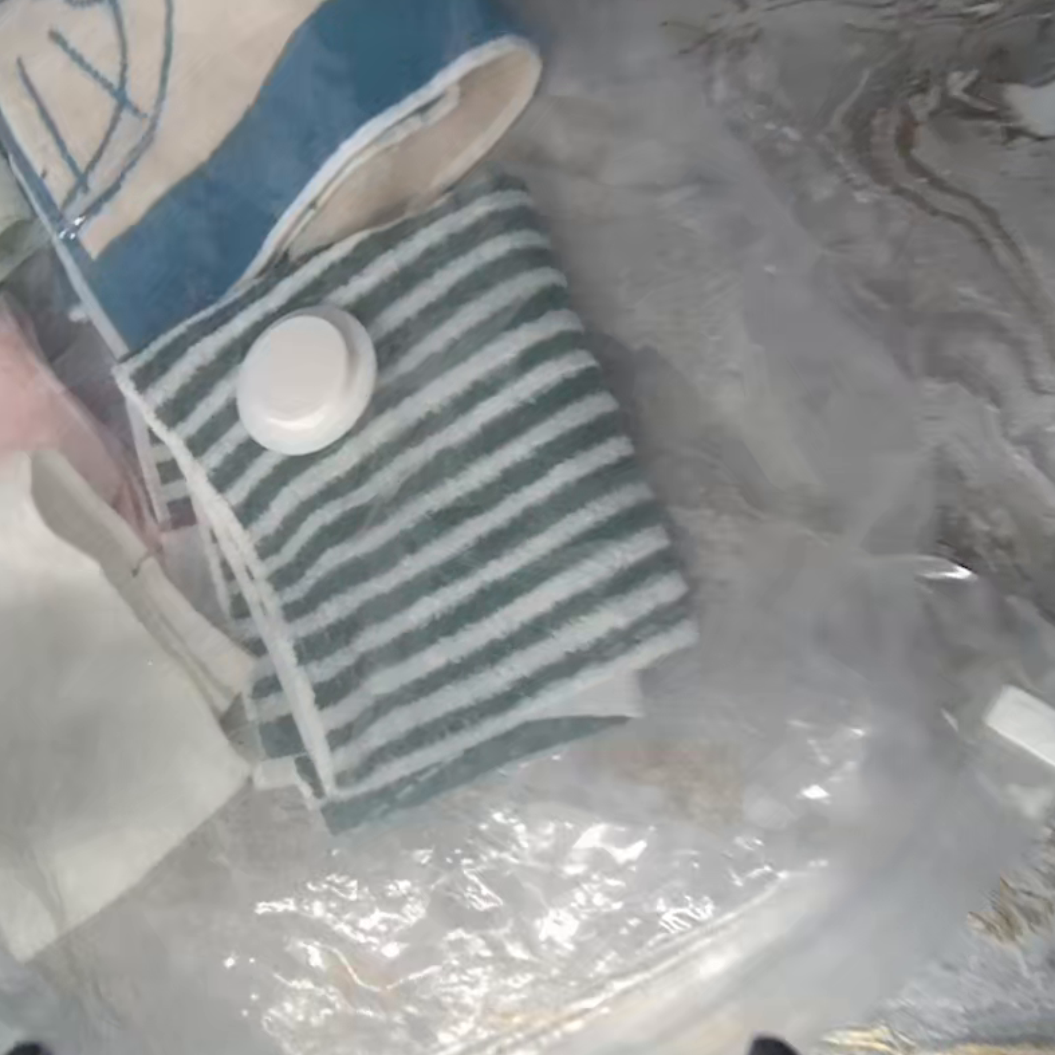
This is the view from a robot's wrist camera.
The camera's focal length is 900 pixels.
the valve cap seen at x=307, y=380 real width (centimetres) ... 5.8
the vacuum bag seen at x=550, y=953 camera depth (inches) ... 13.5
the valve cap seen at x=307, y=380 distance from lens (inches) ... 13.5
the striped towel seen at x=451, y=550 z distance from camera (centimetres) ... 33.9
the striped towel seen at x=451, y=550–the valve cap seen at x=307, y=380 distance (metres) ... 0.081
